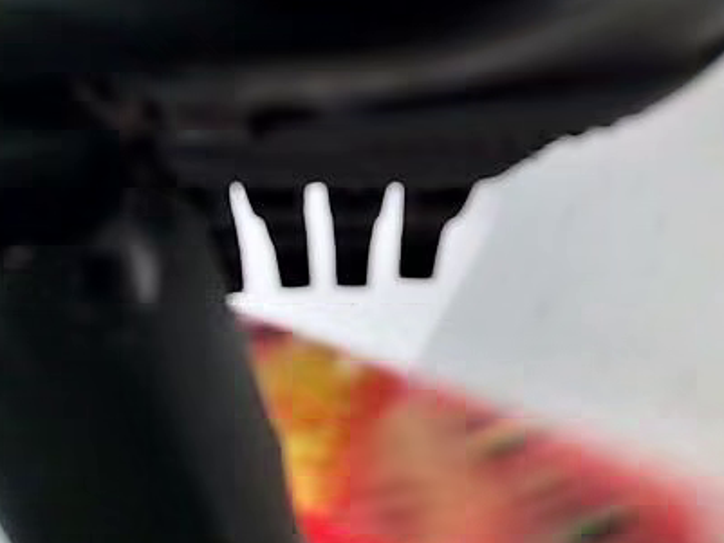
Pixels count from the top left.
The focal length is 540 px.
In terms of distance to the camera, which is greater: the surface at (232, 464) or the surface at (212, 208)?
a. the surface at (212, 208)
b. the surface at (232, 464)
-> a.
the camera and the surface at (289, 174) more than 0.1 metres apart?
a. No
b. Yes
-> a.
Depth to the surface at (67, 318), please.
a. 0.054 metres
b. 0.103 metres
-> a.
